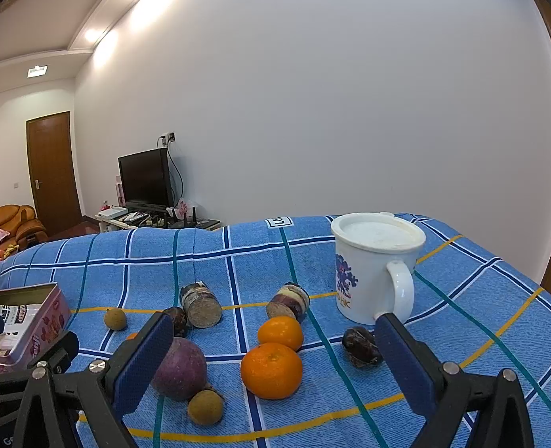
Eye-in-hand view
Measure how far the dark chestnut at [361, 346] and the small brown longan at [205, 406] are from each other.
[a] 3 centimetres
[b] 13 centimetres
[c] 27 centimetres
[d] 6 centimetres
b

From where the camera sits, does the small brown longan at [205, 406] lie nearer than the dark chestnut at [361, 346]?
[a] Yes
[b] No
a

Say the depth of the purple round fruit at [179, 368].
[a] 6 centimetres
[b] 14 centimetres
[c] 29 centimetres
b

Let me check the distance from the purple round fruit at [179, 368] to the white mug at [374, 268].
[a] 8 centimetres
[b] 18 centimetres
b

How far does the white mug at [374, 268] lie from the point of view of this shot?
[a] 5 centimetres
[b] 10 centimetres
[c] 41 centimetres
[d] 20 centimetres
d

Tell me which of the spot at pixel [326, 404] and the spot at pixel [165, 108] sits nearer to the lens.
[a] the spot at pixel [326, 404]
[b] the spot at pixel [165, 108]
a

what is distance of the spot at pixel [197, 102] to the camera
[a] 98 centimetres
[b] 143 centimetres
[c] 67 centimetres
b

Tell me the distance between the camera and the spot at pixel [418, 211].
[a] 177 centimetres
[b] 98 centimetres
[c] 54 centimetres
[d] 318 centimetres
b

